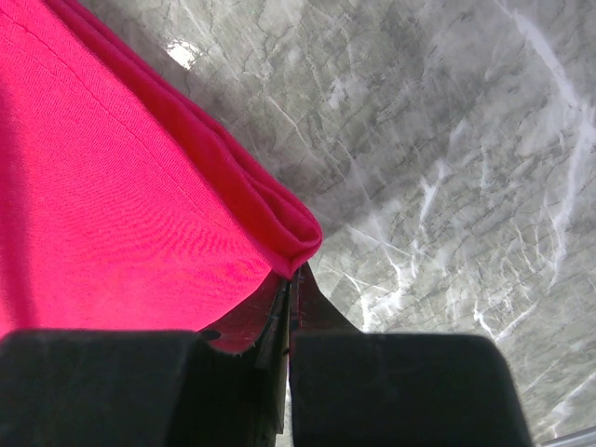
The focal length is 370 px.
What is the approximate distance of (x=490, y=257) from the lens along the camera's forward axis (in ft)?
0.525

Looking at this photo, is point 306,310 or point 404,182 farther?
point 404,182

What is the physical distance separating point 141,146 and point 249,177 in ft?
0.125

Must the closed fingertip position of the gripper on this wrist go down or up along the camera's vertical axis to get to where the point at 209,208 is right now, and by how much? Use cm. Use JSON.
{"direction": "up", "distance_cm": 2.3}

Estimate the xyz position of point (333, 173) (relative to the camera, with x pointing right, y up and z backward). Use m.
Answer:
(0.011, 0.018, -0.137)

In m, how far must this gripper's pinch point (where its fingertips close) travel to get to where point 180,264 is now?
0.048

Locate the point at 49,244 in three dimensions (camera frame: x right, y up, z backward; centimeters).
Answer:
(-10.8, -1.0, -15.3)

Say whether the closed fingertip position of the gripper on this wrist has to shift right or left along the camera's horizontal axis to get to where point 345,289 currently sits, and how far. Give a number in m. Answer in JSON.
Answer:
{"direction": "right", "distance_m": 0.024}

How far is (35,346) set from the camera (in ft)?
0.109

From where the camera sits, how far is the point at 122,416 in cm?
2.9

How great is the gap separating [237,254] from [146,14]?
0.086 metres

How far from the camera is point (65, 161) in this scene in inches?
5.14

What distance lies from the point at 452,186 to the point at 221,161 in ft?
0.285

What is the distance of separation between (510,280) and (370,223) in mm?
76

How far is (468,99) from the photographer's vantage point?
121 millimetres

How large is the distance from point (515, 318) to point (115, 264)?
0.631 ft

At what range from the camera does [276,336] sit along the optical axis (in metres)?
0.074

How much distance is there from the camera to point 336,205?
145 millimetres

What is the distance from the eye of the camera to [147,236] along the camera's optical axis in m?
0.147

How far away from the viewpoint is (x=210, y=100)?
0.400 ft

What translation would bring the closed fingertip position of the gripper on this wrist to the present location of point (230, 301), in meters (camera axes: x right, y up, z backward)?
(-0.028, -0.017, -0.014)

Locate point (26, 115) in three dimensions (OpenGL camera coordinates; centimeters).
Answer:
(-9.3, 3.5, -12.1)

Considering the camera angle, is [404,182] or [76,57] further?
[404,182]

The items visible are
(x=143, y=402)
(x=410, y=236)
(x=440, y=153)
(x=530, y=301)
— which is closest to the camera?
(x=143, y=402)

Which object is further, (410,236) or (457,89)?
(410,236)

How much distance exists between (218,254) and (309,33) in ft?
0.287

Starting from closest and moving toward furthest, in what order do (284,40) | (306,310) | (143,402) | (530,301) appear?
(143,402), (306,310), (284,40), (530,301)
